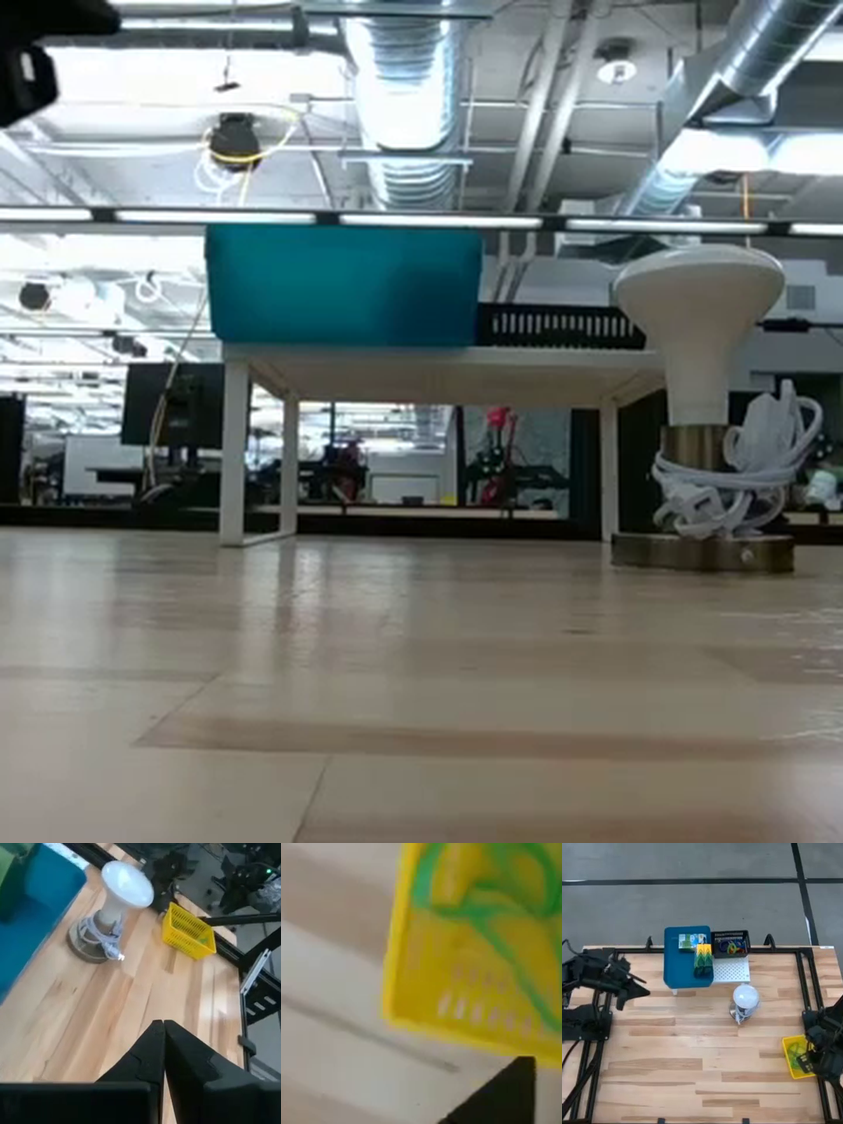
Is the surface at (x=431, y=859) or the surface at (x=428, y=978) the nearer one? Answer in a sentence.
In the depth comparison of the surface at (x=431, y=859) and the surface at (x=428, y=978), the closer one is the surface at (x=431, y=859).
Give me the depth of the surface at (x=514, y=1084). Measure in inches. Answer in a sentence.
The surface at (x=514, y=1084) has a depth from the camera of 3.4 inches.
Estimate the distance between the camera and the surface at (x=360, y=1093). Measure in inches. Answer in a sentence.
The z-distance from the camera to the surface at (x=360, y=1093) is 11.7 inches.
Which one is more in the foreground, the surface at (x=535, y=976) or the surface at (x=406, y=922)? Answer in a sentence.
Of the surface at (x=535, y=976) and the surface at (x=406, y=922), the camera is closer to the surface at (x=406, y=922).
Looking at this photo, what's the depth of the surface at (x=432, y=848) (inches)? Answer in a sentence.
From the lens, the surface at (x=432, y=848) is about 7.3 inches away.
